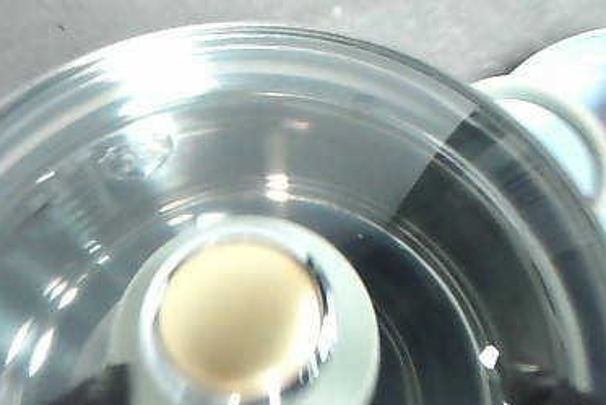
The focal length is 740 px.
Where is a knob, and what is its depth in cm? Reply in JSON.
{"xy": [241, 319], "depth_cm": 17.8}
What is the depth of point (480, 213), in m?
0.27
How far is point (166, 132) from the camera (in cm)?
27.5
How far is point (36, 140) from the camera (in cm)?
25.5
